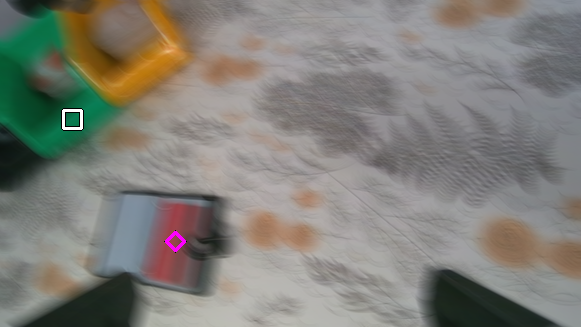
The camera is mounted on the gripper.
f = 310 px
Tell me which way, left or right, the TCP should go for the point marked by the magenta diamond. left
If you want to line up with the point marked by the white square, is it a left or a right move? left
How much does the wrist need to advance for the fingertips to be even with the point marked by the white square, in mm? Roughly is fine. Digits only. 318
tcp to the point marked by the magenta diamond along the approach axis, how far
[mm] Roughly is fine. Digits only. 199
